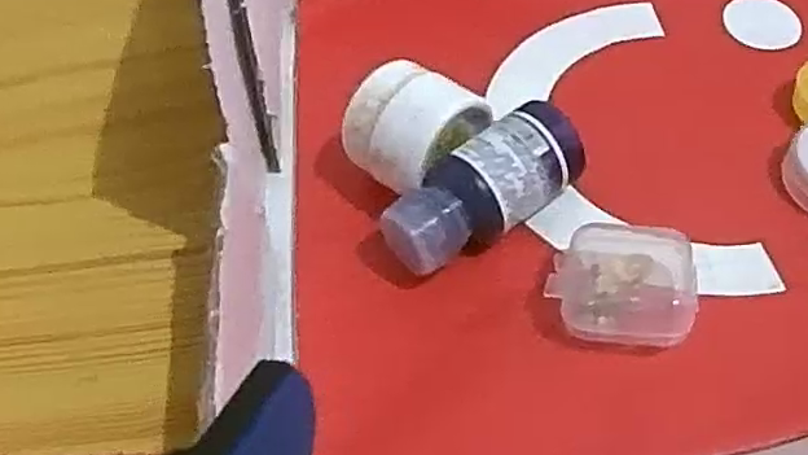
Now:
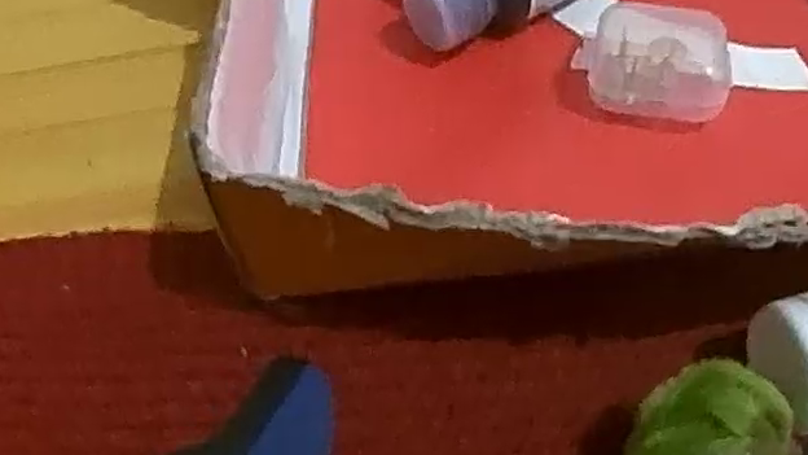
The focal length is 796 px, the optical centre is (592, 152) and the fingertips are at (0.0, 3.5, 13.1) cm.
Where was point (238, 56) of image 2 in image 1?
[230, 312]
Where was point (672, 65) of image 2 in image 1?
[641, 283]
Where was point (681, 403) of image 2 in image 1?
out of view
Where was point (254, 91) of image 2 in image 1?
[246, 342]
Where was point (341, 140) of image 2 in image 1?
[328, 374]
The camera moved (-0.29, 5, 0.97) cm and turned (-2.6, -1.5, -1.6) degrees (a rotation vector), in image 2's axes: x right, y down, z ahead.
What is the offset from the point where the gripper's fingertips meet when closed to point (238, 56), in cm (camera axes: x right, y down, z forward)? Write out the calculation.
Same point in image 1: (230, 312)
Lens distortion: too large to triangulate
Depth by eye ≈ 15.5 cm
Right of the camera ≈ -7.4 cm
Down from the camera ≈ -2.0 cm
Offset = (right, down, depth) - fingertips = (-7.4, -2.0, 15.5) - (0.0, 3.5, 13.1) = (-7.4, -5.5, 2.4) cm
Between the fingers? no
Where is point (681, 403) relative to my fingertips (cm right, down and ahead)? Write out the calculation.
Same point in image 1: out of view, so can't triangulate
Depth by eye ≈ 13.5 cm
Right of the camera ≈ 1.6 cm
Down from the camera ≈ 4.4 cm
Offset = (right, down, depth) - fingertips = (1.6, 4.4, 13.5) - (0.0, 3.5, 13.1) = (1.6, 0.9, 0.4) cm
Between the fingers? maybe
